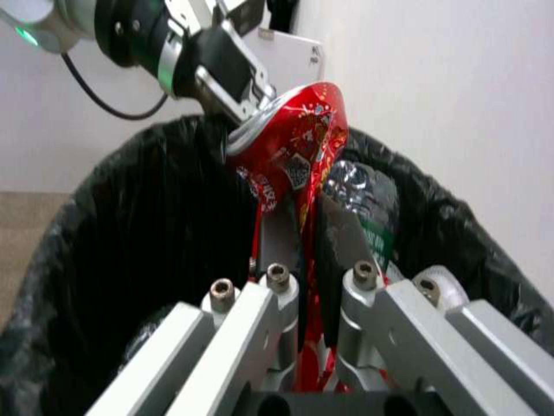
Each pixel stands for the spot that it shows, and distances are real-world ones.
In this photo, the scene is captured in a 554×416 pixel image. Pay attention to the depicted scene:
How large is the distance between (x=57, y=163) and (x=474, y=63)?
3.026 feet

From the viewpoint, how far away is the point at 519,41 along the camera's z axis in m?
0.343

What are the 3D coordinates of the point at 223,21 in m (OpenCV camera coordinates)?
(-0.043, -0.114, 0.227)

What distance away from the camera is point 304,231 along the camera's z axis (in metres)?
0.119

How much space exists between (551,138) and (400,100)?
0.246 metres

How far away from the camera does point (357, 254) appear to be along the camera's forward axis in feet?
0.322

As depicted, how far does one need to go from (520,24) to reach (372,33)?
11.86 inches

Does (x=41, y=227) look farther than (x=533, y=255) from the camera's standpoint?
Yes

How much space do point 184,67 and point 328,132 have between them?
6.71 inches

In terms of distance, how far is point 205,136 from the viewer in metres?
0.237

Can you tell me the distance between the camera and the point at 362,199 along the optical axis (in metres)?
0.191

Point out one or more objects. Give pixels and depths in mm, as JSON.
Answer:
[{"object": "can", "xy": [294, 144], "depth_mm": 114}]

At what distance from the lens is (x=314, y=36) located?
0.866 meters

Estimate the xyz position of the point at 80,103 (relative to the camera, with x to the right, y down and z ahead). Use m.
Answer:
(-0.483, -0.196, 0.691)

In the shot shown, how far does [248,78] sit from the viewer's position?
0.227 m

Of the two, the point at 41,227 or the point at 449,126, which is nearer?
the point at 449,126

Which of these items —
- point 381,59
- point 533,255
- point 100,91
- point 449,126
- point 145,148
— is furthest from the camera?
point 100,91

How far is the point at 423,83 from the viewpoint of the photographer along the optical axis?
0.477 meters
